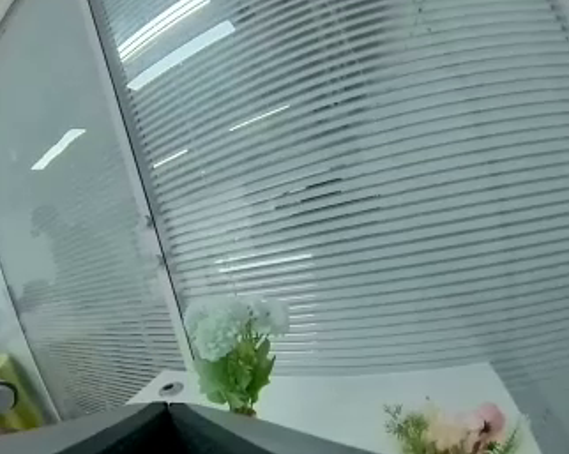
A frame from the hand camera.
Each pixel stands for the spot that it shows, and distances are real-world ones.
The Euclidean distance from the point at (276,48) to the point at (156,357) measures 88.3 centimeters.
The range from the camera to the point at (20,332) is 86.6 centimeters.
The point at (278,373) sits 60.2 centimeters from the camera.
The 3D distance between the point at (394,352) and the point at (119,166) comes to 81.8 centimeters.
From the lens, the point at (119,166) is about 64.1 centimeters away.
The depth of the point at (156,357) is 69.2 centimeters.
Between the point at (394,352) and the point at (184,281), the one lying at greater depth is the point at (184,281).
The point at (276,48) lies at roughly 55.7 centimeters from the camera.
